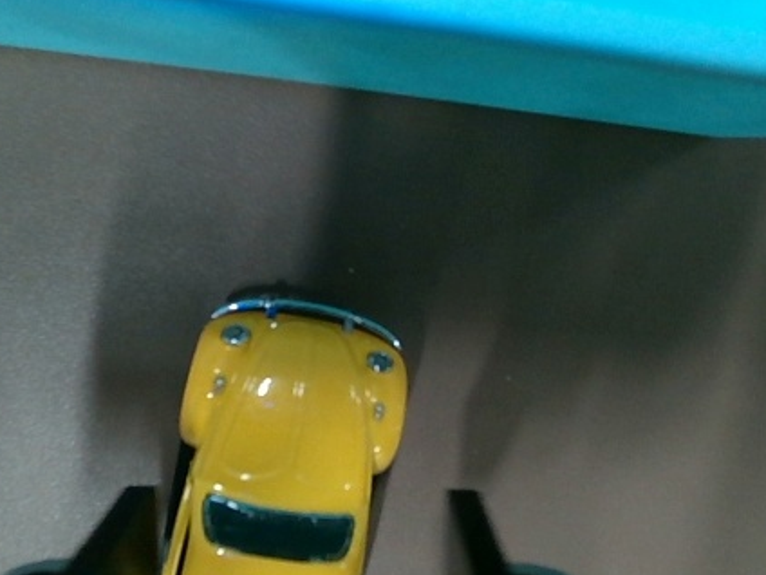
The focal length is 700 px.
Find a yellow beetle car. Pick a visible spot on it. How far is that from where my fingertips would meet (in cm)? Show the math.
Where the fingertips would meet: pixel (307, 521), depth ≈ 16.4 cm
Yellow beetle car: pixel (298, 382), depth ≈ 14.0 cm
Forward = object depth − fingertip depth = 14.0 − 16.4 = -2.4 cm
Right of the fingertips ≈ 0.0 cm
Down from the fingertips ≈ -3.7 cm
Distance = √(forward² + right² + down²) = √((-2.4)² + 0.0² + (-3.7)²) = 4.4 cm
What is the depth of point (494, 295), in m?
0.169
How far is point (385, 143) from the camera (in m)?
0.163
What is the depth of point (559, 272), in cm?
17.0
